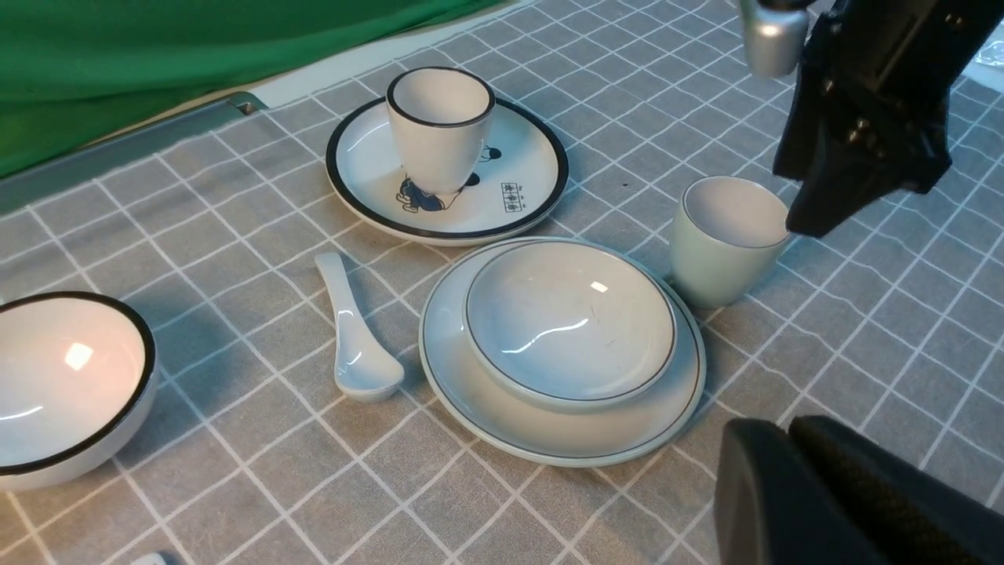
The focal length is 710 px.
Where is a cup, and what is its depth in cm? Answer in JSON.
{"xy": [441, 100], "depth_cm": 52.5}
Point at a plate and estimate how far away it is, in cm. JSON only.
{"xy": [507, 198], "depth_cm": 55.7}
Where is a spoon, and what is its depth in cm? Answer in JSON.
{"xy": [367, 367], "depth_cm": 43.6}
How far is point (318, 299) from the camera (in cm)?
47.7
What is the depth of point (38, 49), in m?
0.500
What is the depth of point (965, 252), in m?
0.575
